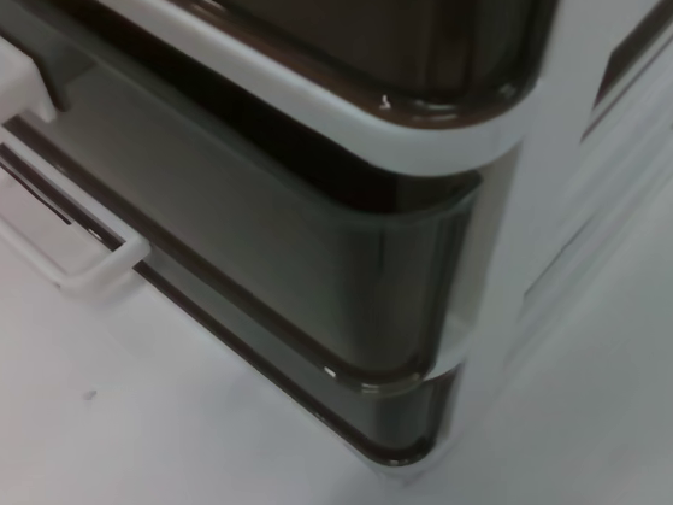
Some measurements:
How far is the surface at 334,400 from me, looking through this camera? 0.258m
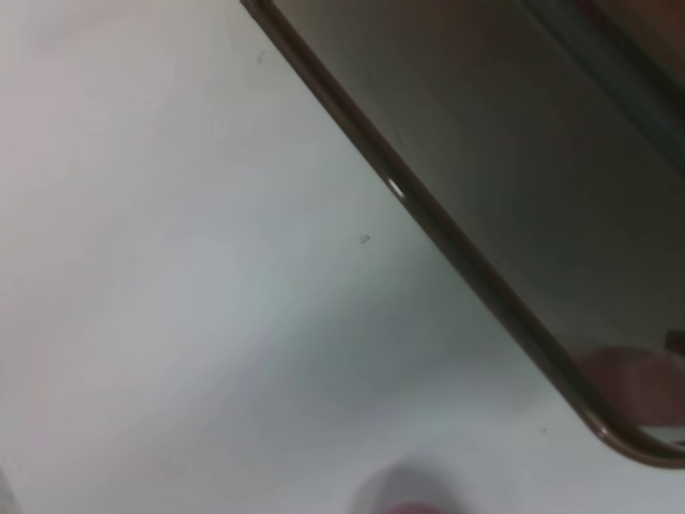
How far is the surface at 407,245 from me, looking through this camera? 0.336m
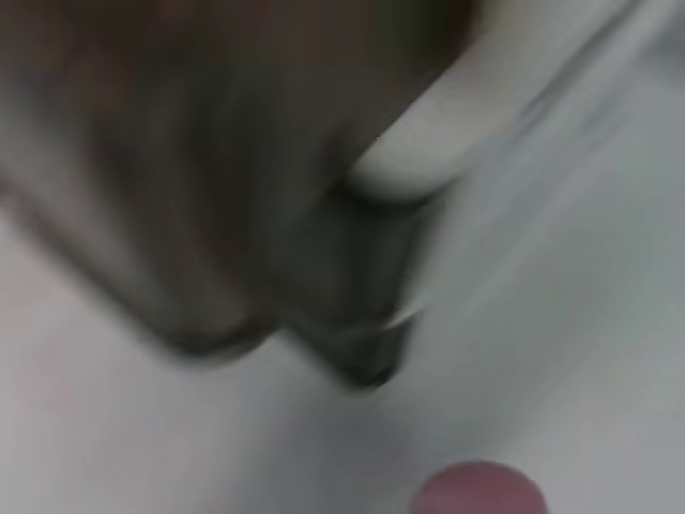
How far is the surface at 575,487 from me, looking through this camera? 0.357m
